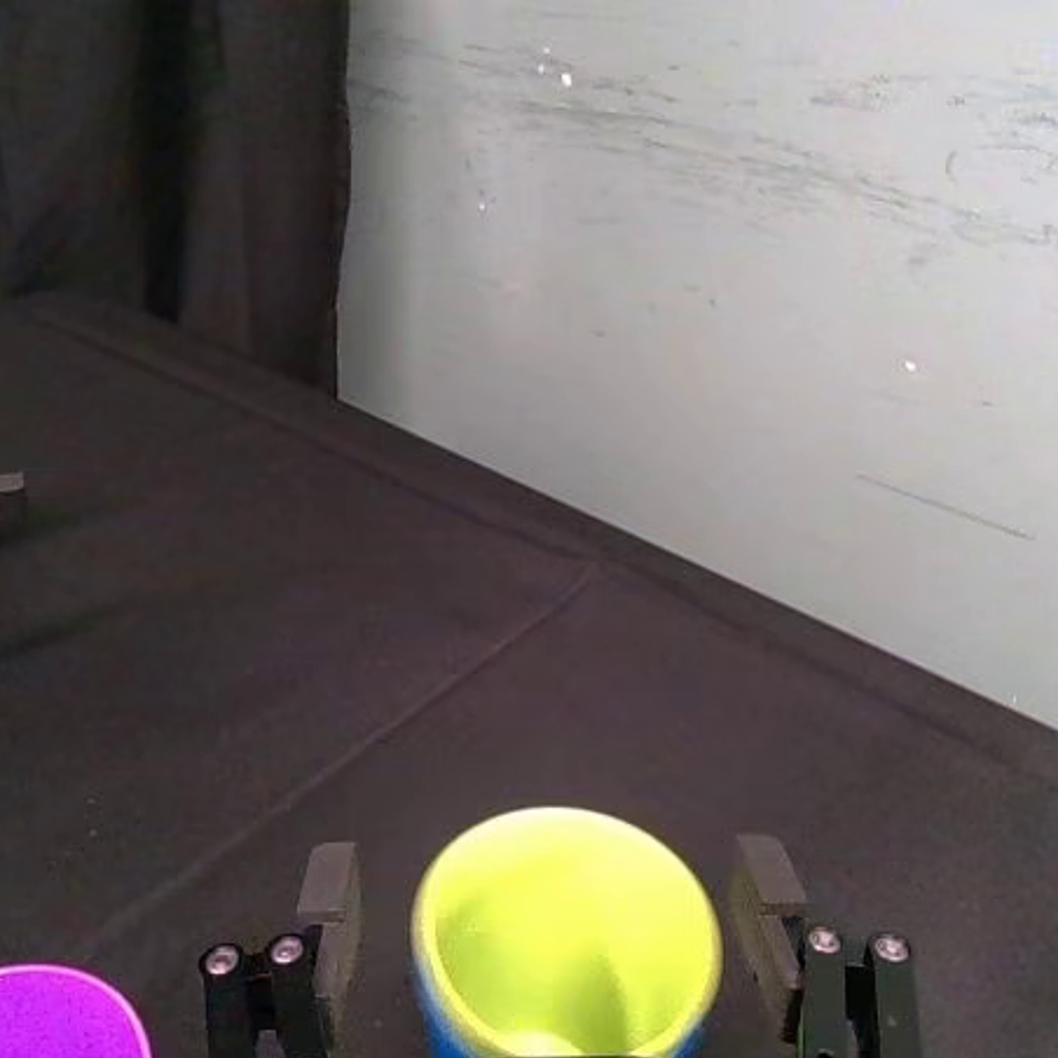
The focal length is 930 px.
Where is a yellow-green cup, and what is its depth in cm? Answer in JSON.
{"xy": [562, 930], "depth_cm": 24.0}
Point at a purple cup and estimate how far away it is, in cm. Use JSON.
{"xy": [33, 1042], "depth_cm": 20.5}
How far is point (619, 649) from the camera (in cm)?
42.4
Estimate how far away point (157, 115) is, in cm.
75.6
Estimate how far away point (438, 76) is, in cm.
79.4
